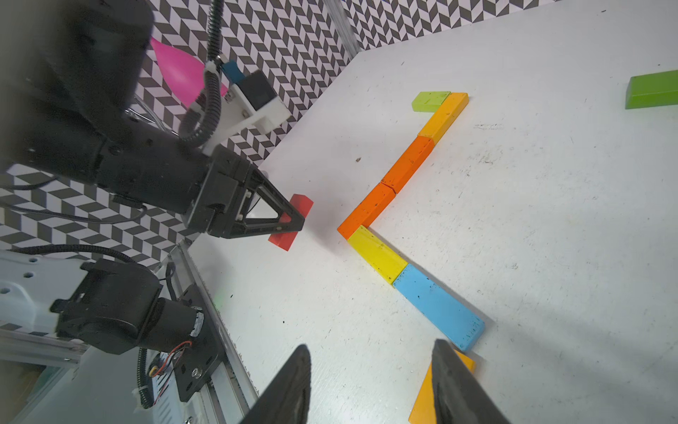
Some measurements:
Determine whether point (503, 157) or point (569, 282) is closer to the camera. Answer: That would be point (569, 282).
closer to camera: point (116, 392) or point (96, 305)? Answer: It looks like point (96, 305) is nearer.
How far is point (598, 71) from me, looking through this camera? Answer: Somewhere near 27.8cm.
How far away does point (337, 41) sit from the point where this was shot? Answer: 74.0cm from the camera.
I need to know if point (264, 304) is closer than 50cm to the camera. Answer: Yes
